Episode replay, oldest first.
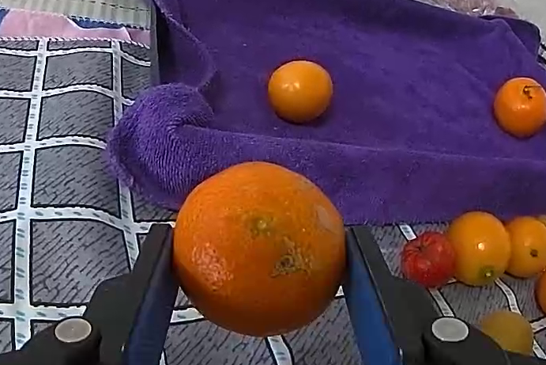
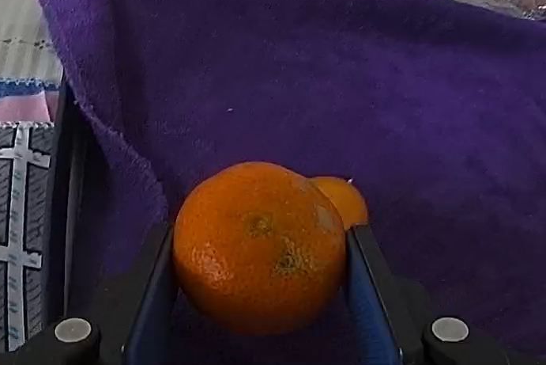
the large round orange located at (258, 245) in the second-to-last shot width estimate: 0.039 meters
